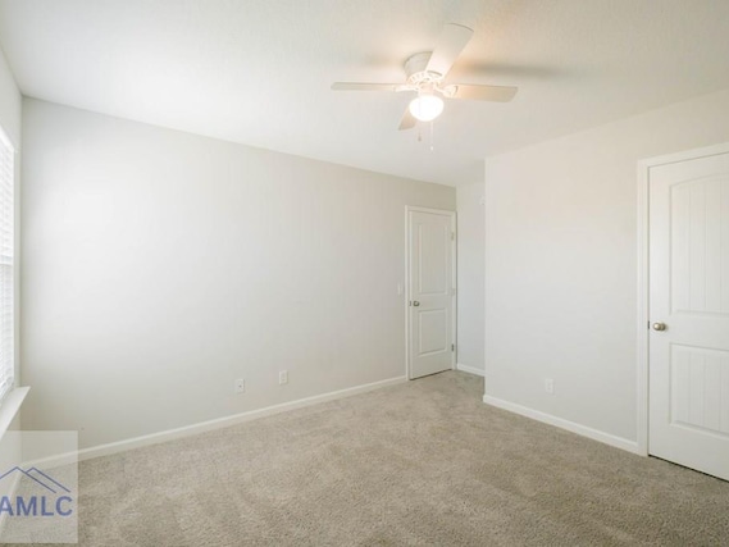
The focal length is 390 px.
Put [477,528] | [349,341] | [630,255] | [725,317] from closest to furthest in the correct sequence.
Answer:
[477,528], [725,317], [630,255], [349,341]

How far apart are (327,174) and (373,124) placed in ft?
3.58

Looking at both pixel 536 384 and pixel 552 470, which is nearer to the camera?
pixel 552 470

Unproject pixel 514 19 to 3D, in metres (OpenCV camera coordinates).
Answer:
(0.65, -1.10, 1.67)

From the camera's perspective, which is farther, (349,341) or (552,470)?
(349,341)

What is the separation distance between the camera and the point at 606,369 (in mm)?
2871

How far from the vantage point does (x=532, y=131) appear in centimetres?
298

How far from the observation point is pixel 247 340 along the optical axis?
3.37 metres

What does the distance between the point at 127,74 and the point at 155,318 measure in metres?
1.64

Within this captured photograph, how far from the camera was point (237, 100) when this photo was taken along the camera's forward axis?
2486mm

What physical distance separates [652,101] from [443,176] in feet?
7.08

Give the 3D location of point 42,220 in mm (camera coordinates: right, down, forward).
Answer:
(-2056, -336, 2523)

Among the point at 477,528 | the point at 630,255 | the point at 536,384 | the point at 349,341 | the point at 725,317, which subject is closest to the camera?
the point at 477,528

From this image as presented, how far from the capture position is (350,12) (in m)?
1.64

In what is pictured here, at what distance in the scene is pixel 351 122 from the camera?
9.21ft

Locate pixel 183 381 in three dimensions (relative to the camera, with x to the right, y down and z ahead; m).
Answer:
(-1.41, 0.84, 3.06)

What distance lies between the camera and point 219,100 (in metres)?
2.49

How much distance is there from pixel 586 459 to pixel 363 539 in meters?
1.68

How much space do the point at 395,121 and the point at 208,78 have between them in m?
1.24

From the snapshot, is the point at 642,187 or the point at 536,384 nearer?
the point at 642,187

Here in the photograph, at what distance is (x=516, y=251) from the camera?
3475 millimetres

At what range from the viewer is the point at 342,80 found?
2204 millimetres

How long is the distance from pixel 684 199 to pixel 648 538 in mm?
1991
